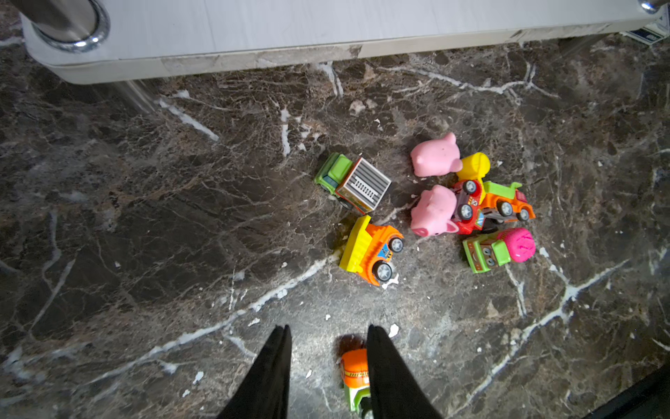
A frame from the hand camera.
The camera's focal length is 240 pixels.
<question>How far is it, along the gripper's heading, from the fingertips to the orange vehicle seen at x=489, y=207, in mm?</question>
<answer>125 millimetres.</answer>
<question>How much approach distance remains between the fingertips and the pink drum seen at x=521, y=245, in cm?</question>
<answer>10.1 centimetres.</answer>
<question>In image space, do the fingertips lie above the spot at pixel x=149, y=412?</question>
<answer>Yes.</answer>
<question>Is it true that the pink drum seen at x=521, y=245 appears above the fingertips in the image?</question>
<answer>Yes.</answer>
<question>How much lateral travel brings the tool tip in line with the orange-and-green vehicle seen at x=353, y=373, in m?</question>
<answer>0.017 metres right.</answer>
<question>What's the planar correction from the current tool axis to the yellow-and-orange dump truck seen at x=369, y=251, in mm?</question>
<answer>31 millimetres right, then 24 millimetres down.</answer>
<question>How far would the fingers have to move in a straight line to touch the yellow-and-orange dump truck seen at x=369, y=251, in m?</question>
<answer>0.091 metres.</answer>
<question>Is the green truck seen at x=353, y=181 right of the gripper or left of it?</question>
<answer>Right.</answer>
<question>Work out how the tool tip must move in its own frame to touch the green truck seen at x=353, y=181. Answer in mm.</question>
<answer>17 millimetres right, then 24 millimetres up, then 96 millimetres forward.</answer>
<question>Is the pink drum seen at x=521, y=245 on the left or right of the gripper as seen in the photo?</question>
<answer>Right.</answer>
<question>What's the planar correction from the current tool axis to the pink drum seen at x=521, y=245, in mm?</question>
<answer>164 millimetres right, then 33 millimetres down.</answer>
